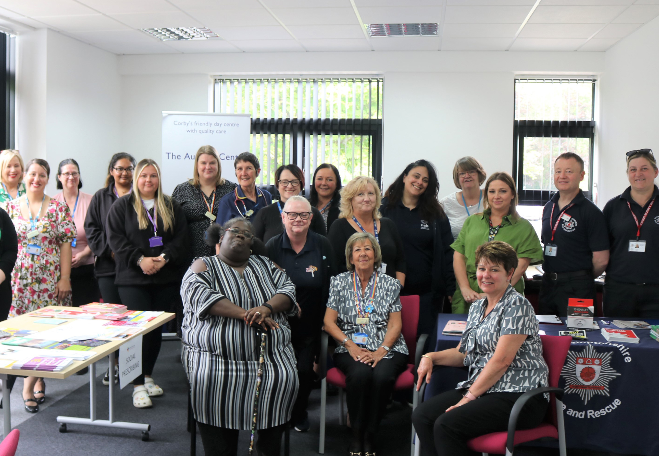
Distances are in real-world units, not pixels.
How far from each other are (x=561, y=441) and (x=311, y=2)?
3.85m

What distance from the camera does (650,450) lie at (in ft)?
9.66

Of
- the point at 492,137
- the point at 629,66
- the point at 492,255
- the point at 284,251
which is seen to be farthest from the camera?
the point at 492,137

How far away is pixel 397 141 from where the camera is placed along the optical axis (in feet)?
23.1

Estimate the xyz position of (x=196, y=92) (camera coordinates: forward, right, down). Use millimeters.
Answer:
(7306, -1667, -1691)

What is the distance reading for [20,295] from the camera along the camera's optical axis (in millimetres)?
3690

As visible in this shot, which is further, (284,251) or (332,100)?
(332,100)

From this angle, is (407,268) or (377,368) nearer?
(377,368)

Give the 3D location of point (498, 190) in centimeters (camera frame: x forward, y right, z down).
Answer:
(358, 101, -22)

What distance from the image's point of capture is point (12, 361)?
2.32 m

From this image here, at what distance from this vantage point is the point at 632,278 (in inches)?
147

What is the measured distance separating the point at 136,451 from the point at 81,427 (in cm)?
51

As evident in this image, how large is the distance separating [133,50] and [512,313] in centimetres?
603

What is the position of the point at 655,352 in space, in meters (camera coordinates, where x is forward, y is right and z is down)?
(2.92, 1.58, 0.60)

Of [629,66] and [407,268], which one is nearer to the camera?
[407,268]

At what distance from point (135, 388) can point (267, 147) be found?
4157 millimetres

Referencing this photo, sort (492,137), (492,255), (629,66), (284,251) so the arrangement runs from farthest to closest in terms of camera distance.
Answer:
(492,137) > (629,66) > (284,251) > (492,255)

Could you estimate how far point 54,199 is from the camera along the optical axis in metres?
3.84

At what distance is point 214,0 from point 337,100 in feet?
8.66

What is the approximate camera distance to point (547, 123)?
22.9ft

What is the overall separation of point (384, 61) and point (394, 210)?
354cm

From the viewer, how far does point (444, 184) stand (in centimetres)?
701

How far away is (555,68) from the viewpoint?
22.4 feet
